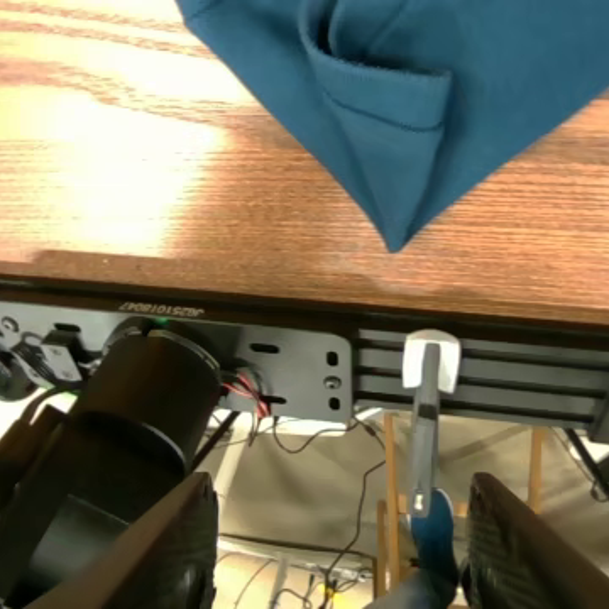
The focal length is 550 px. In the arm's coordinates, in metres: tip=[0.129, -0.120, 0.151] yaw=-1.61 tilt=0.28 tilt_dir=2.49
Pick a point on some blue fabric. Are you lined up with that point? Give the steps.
Blue fabric: at (415, 87)
Where the gripper would land: (407, 160)
Gap right in the picture ≈ 0.001 m
Gap up in the picture ≈ 0.029 m
Picture right, in the arm's axes = (cos(yaw), sin(yaw)) = (cos(-1.61), sin(-1.61)) = (-0.039, -0.999)
Picture up, in the arm's axes = (-sin(yaw), cos(yaw)) = (0.999, -0.039)
Move = gap right · picture right + gap up · picture up = 0.001 · (-0.039, -0.999) + 0.029 · (0.999, -0.039) = (0.029, -0.002) m
Target = tip + move = (0.129, -0.120) + (0.029, -0.002) = (0.158, -0.122) m
Distance to move = √(0.029² + (-0.002)²) = 0.029 m
Lined up (within 0.02 m)? 0.029 ≥ 0.02, so no
